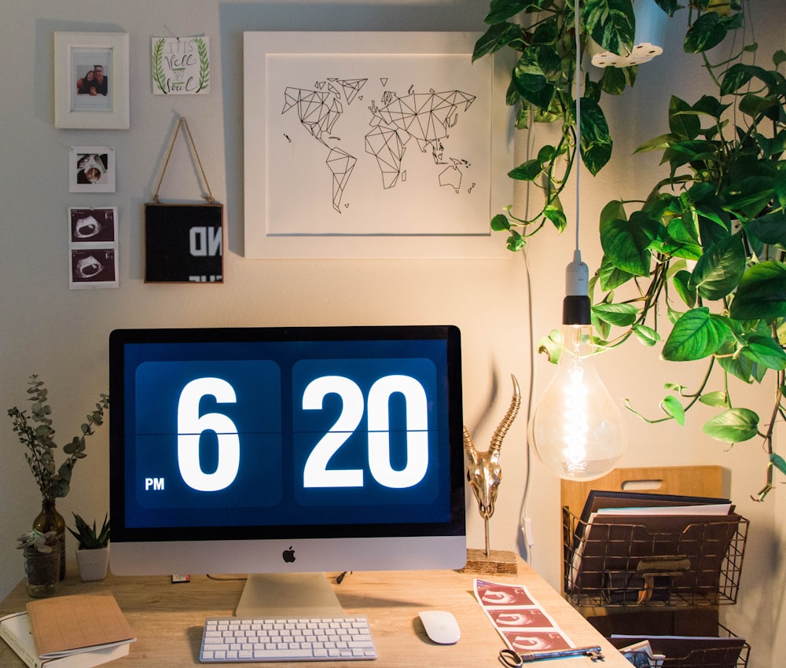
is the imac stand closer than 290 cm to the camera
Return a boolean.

true

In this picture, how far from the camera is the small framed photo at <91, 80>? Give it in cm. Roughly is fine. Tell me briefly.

Looks like 209 cm.

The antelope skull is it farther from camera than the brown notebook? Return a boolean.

true

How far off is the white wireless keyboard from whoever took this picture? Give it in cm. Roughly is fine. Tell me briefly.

Roughly 177 cm from the viewpoint.

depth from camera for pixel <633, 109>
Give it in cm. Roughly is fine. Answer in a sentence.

Its depth is about 217 cm.

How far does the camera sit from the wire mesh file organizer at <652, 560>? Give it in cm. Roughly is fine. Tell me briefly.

Roughly 204 cm from the viewpoint.

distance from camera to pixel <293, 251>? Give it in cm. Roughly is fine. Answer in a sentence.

Pixel <293, 251> sits about 212 cm away.

